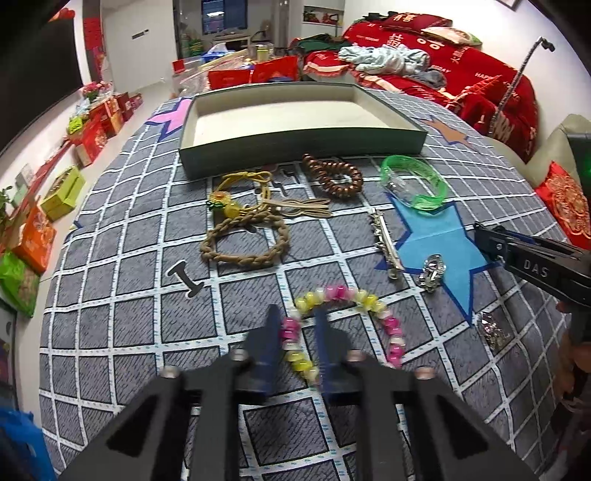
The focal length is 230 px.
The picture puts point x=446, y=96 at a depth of 102.1 cm.
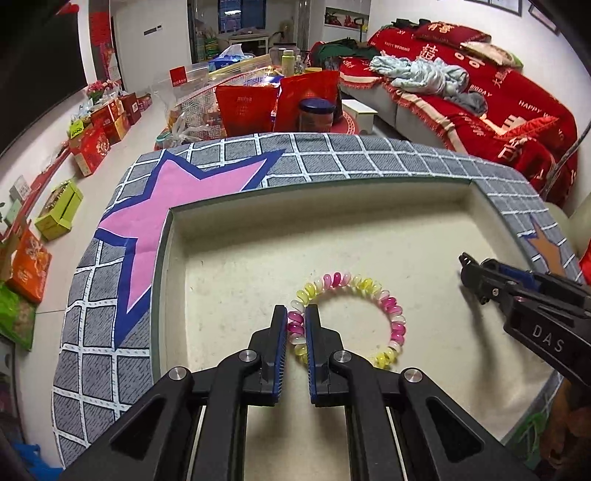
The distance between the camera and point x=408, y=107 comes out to 101.7 cm.
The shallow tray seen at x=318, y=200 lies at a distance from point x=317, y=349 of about 11.0 cm.
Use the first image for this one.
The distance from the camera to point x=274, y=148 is 22.5 cm.
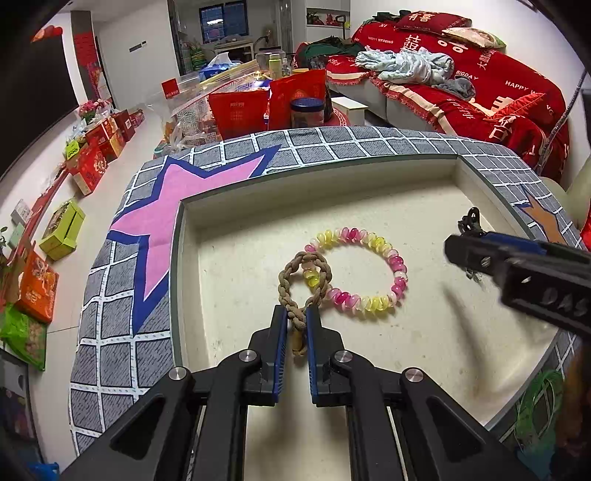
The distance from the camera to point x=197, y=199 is 15.7 cm.
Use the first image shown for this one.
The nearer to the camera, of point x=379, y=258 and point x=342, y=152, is point x=379, y=258.
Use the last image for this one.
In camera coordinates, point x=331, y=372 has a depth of 7.2 cm.
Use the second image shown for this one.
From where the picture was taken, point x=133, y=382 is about 10.1 cm away.
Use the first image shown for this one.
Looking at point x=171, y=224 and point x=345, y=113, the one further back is point x=345, y=113.
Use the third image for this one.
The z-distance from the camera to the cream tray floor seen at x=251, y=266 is 15.7 cm.
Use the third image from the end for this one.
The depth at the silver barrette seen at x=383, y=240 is 18.7 cm.
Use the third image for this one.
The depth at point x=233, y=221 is 17.4 cm.
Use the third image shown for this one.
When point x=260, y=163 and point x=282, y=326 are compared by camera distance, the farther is point x=260, y=163.
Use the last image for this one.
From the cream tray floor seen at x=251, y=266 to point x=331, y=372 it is 10.1 cm.
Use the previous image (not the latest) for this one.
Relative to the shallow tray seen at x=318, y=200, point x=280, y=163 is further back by 7.1 cm.
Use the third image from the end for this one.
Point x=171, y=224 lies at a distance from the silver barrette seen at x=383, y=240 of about 19.7 cm.
